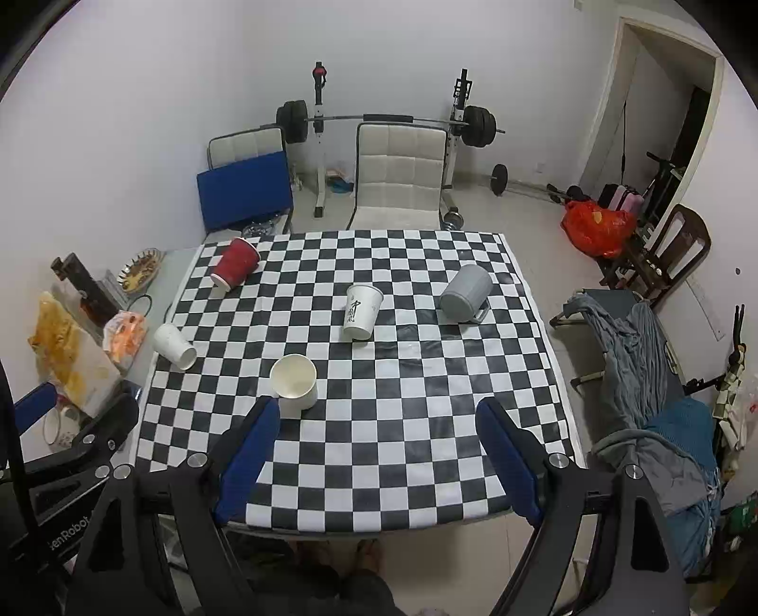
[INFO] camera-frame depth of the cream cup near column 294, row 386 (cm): 43.7
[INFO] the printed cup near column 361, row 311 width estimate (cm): 6.1
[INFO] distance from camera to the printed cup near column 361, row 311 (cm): 54.5
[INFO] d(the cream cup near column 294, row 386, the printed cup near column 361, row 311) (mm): 191
